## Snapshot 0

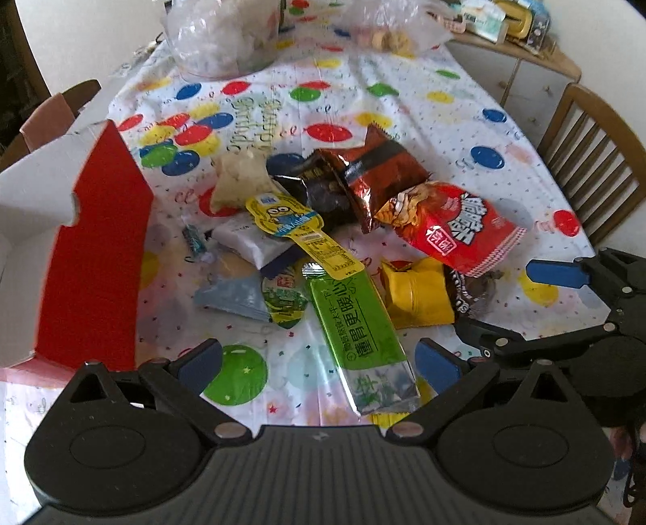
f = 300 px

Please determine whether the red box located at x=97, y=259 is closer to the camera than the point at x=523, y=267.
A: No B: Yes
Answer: B
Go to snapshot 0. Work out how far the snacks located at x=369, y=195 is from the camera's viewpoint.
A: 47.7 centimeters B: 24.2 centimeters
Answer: B
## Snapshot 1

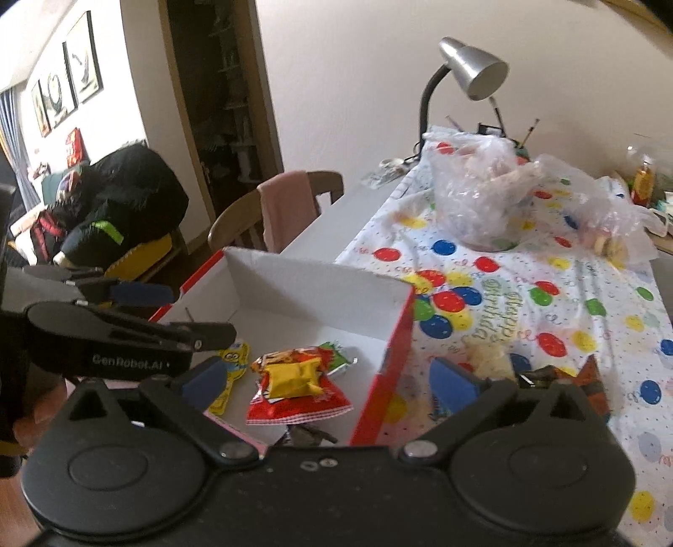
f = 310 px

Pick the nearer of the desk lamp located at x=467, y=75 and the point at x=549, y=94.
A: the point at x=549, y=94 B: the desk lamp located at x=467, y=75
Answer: B
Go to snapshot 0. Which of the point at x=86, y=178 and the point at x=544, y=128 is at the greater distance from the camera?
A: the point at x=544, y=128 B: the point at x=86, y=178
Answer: A
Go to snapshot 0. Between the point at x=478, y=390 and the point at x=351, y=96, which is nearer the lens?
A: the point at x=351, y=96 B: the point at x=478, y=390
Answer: B
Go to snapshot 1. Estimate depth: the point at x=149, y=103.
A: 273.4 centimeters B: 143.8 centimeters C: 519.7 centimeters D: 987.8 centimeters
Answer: B
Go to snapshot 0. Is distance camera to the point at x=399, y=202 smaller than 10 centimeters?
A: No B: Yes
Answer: A
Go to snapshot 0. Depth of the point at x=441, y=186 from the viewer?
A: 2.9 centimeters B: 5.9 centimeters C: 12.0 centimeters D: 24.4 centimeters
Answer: D
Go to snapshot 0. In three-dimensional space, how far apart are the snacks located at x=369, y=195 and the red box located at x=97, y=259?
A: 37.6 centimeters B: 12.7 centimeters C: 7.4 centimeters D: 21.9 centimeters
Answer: D
